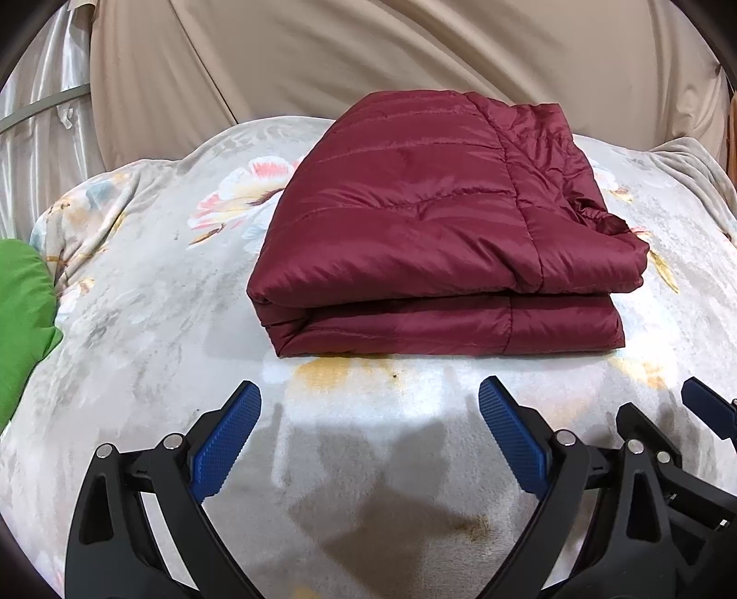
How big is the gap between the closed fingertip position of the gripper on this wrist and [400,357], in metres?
0.041

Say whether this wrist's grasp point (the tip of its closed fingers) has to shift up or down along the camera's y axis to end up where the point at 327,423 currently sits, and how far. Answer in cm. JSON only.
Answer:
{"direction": "down", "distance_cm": 3.4}

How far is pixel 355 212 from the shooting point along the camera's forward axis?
0.521 ft

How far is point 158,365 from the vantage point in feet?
0.577

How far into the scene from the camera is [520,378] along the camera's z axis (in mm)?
143

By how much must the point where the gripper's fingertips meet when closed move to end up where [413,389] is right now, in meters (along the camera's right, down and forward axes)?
(0.027, 0.015, 0.020)

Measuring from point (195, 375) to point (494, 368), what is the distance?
0.201 metres

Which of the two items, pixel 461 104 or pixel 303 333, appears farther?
pixel 461 104

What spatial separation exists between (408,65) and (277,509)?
0.577m

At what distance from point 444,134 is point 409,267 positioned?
130 millimetres

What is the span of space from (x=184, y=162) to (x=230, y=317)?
49.0cm

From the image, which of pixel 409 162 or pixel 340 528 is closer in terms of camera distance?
pixel 340 528

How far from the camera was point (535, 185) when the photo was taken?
0.156m

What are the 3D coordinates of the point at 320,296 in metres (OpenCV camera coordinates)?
(-0.025, -0.002, 0.153)

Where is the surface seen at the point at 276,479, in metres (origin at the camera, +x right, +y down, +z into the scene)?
(-0.049, 0.098, 0.127)

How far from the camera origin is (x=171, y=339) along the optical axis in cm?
19.0

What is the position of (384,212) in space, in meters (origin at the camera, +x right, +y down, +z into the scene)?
(0.011, -0.050, 0.156)

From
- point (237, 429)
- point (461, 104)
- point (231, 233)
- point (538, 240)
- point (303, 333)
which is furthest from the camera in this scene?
point (231, 233)

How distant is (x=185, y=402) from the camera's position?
0.160 meters

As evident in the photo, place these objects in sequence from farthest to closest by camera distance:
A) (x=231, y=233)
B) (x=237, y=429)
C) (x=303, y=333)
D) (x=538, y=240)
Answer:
1. (x=231, y=233)
2. (x=303, y=333)
3. (x=538, y=240)
4. (x=237, y=429)

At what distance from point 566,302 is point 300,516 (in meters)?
0.186

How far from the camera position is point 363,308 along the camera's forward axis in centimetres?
16.0

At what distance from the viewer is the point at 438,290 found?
5.61 inches

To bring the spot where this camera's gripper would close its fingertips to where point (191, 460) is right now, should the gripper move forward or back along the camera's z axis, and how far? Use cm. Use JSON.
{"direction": "back", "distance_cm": 7.2}

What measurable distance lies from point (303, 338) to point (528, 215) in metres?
0.153

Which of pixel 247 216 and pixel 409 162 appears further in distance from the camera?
pixel 247 216

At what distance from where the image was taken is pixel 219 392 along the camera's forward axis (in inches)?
6.54
